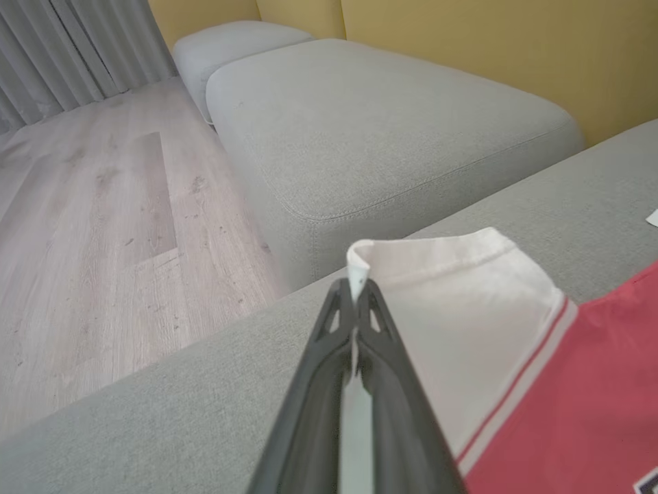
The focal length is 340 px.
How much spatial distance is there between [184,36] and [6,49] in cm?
142.0

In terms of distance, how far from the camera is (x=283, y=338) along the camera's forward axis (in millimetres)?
282

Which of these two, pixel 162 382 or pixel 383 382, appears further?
pixel 162 382

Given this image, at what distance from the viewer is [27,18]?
2.43m

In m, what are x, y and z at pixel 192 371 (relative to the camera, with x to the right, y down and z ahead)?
(-0.114, 0.104, 0.282)

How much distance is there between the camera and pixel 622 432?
159 mm

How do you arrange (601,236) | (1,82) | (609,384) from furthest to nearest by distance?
(1,82) > (601,236) > (609,384)

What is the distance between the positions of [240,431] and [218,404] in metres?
0.03

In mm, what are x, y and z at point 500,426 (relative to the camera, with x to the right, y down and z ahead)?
(94, 99, 172)

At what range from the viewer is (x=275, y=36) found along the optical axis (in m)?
1.51

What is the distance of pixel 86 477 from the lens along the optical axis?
228 millimetres

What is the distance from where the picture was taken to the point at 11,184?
179.0 centimetres

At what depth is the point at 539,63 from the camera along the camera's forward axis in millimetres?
650

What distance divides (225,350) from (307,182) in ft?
0.97

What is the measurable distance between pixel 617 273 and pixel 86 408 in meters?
0.45

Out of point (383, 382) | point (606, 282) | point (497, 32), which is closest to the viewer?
point (383, 382)

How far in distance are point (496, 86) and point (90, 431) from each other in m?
0.82

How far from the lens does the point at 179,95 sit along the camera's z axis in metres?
2.45

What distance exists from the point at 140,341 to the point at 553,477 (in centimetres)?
86.9

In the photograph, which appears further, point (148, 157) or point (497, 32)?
point (148, 157)

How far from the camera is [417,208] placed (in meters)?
0.48

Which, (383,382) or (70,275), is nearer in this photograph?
(383,382)

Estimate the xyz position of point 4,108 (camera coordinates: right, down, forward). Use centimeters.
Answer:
(-247.7, -106.2, 263.2)
